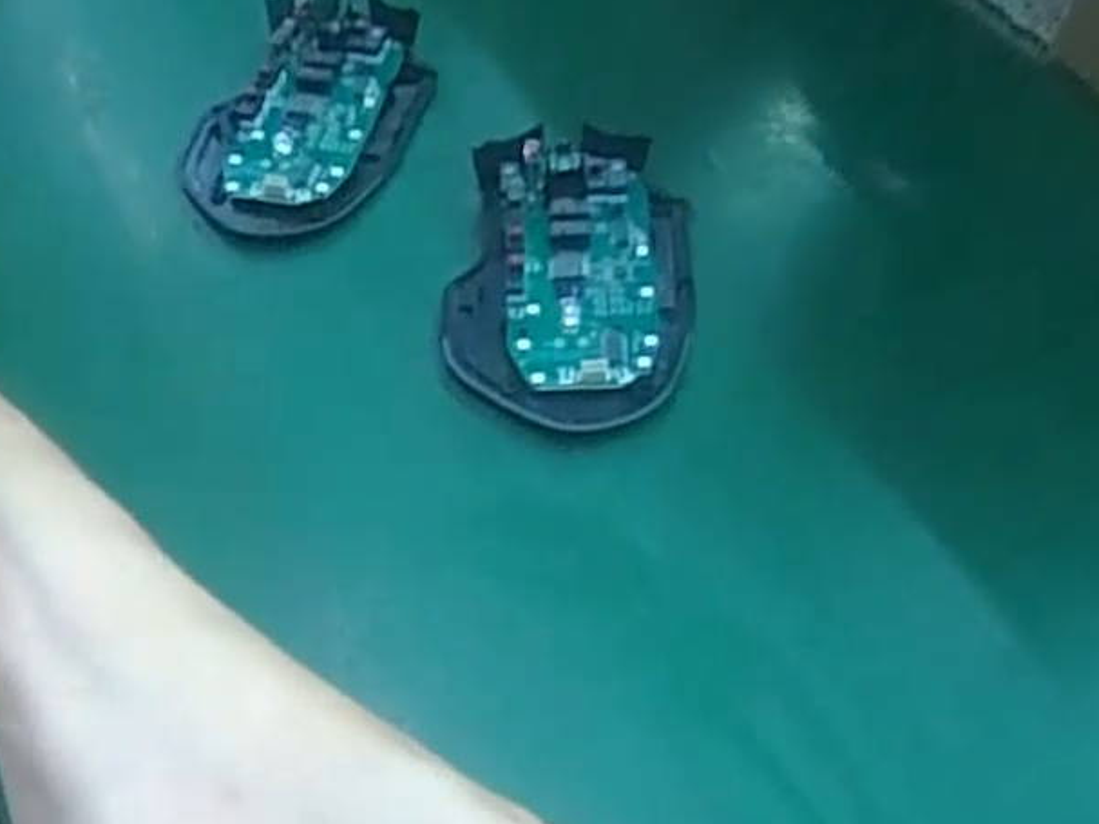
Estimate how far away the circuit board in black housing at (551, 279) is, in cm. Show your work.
Edges: (584, 124), (584, 434)
True size ≈ 9.5 cm
Apparent size = 434 - 124 = 310 px
Focal length ≈ 1100 px
Depth = focal length × true size / apparent size = 1100 × 9.5 / 310 = 33.7 cm
